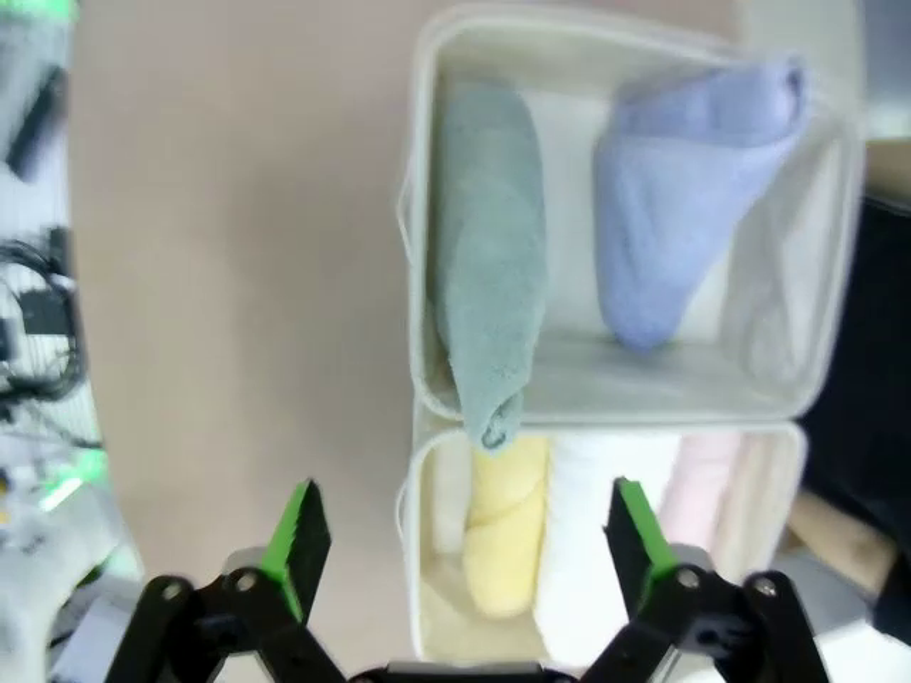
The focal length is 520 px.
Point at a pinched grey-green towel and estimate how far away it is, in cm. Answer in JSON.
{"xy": [488, 192], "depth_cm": 29.5}
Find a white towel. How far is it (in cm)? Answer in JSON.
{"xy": [580, 612], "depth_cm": 37.2}
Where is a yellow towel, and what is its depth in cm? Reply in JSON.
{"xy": [507, 511], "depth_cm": 39.5}
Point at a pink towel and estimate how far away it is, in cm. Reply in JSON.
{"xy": [693, 497], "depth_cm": 39.9}
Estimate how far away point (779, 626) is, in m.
0.07
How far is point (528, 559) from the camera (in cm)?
40.6
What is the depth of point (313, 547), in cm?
12.0
